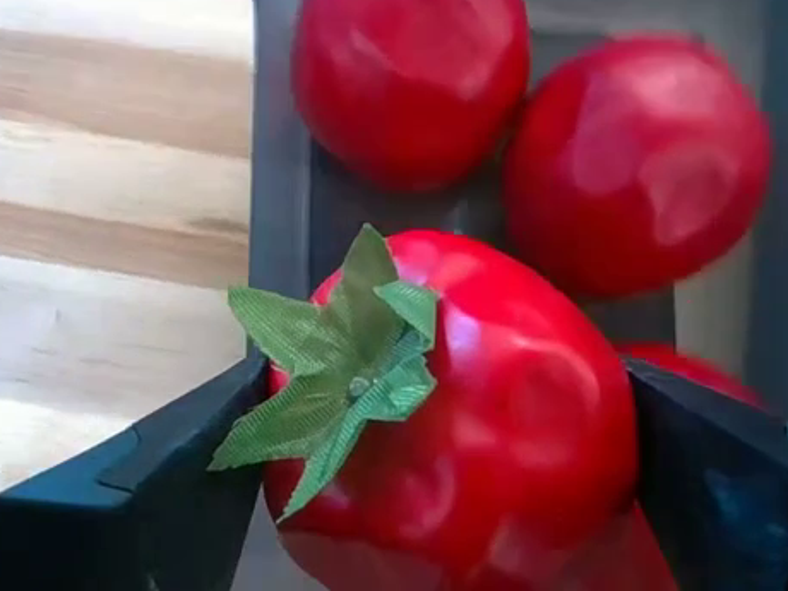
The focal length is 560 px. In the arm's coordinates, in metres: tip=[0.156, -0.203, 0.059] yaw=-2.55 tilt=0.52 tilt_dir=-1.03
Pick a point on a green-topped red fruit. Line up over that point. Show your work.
Green-topped red fruit: at (441, 434)
Where the gripper would land: (449, 379)
Offset right in the picture ≈ -0.005 m
Offset up in the picture ≈ -0.007 m
Picture right, in the arm's axes = (cos(yaw), sin(yaw)) = (cos(-2.55), sin(-2.55)) = (-0.830, -0.558)
Picture up, in the arm's axes = (-sin(yaw), cos(yaw)) = (0.558, -0.830)
Move = offset right × picture right + offset up × picture up = -0.005 × (-0.830, -0.558) + (-0.007) × (0.558, -0.830) = (0.000, 0.009) m
Goal = tip + move = (0.156, -0.203) + (0.000, 0.009) = (0.156, -0.194) m
Distance to move = √(0.000² + 0.009²) = 0.009 m
Lined up to begin with (within 0.02 m)? 0.009 < 0.02, so yes
